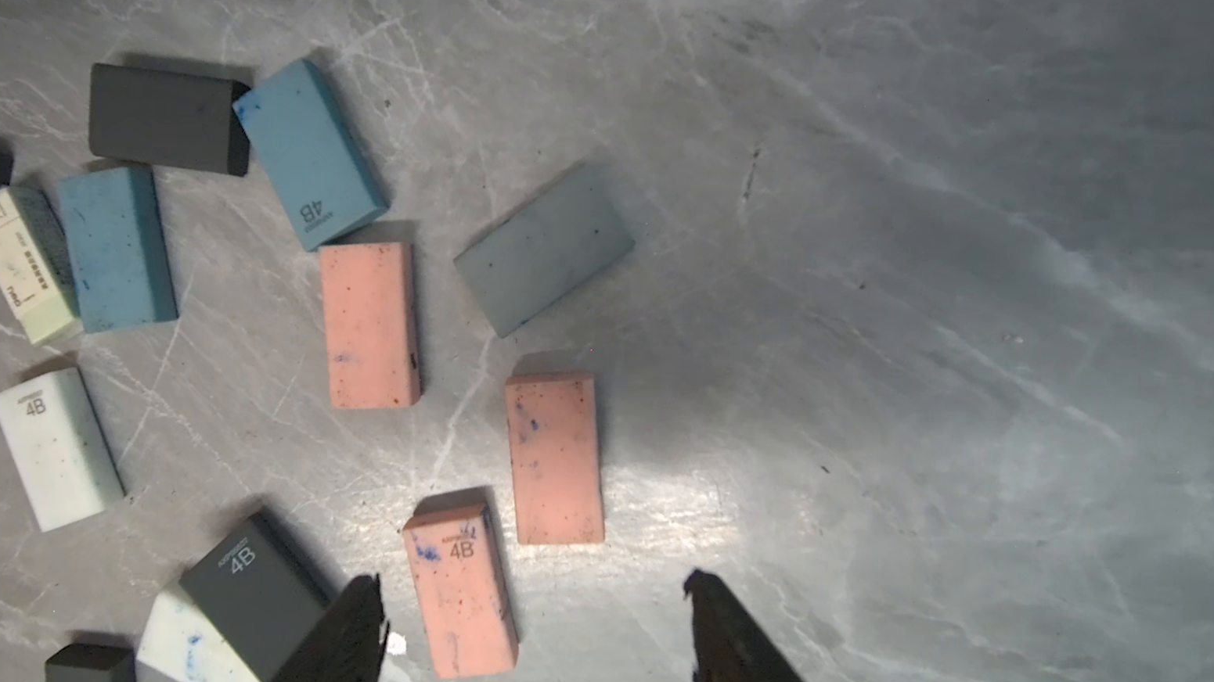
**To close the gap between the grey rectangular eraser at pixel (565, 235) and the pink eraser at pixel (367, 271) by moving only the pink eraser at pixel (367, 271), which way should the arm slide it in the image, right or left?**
right

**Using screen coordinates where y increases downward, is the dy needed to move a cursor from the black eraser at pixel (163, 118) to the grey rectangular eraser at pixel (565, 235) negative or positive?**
positive

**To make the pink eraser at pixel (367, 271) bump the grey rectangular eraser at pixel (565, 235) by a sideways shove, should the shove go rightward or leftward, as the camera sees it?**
rightward

